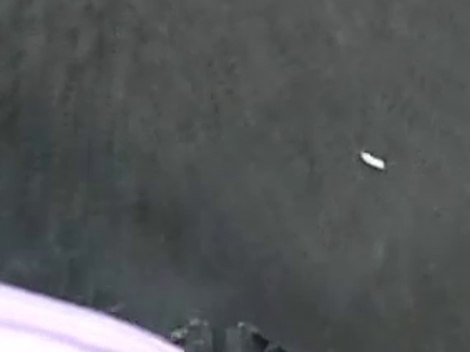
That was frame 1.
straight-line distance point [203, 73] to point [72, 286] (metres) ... 0.040
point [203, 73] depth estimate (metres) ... 0.120
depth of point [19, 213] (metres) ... 0.119
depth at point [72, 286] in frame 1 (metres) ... 0.122
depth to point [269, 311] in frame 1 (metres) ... 0.127
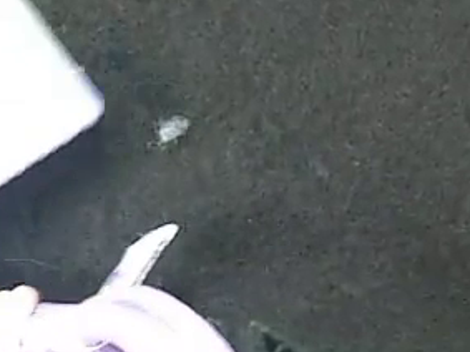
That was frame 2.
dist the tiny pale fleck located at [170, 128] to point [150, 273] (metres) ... 0.037
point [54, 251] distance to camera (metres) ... 0.191
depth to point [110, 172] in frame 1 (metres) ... 0.120
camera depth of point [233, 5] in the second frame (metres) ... 0.183
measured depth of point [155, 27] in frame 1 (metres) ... 0.118
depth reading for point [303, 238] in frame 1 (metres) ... 0.126
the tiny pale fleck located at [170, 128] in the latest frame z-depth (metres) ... 0.187
